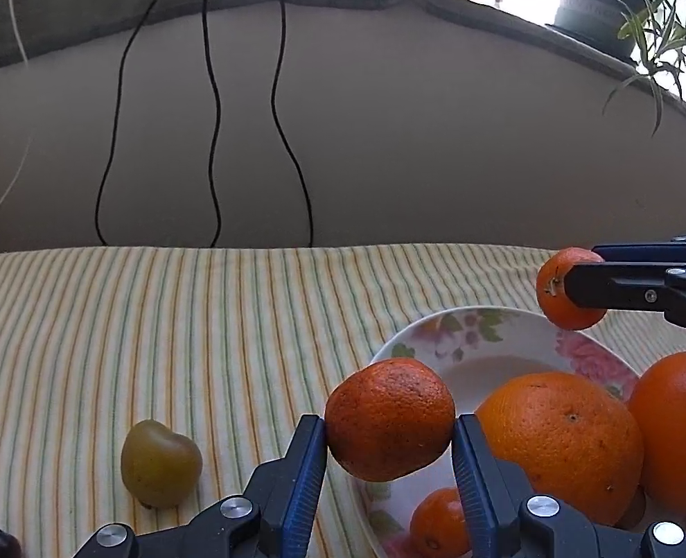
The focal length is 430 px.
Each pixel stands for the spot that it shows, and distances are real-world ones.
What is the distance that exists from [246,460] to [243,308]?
9.3 centimetres

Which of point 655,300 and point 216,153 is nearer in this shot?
point 655,300

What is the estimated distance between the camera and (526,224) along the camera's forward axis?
20.53 inches

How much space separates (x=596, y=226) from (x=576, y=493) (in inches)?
21.61

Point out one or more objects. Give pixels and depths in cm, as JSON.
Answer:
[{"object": "small mandarin", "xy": [441, 525], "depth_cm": 11.3}, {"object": "striped bed cover", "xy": [52, 355], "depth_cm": 18.2}, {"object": "tangerine", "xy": [391, 419], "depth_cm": 10.3}, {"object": "greenish fruit", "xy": [161, 463], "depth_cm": 13.2}]

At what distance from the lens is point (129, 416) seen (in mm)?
168

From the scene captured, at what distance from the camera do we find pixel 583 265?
14.8 cm

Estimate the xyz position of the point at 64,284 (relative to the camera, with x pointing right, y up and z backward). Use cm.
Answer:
(-17.3, 0.0, -22.2)

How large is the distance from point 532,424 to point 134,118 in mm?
381

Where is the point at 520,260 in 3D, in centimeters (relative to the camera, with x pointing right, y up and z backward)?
(14.2, 1.7, -32.0)

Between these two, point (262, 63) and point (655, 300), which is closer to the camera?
point (655, 300)

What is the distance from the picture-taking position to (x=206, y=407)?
180 millimetres

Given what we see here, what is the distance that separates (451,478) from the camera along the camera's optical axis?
16.1cm

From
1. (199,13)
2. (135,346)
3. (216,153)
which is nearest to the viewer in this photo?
(135,346)

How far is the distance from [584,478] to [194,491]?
146 mm

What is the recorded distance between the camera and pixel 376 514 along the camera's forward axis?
0.407 feet

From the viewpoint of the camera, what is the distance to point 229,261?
0.861 feet

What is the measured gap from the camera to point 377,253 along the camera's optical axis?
293 mm
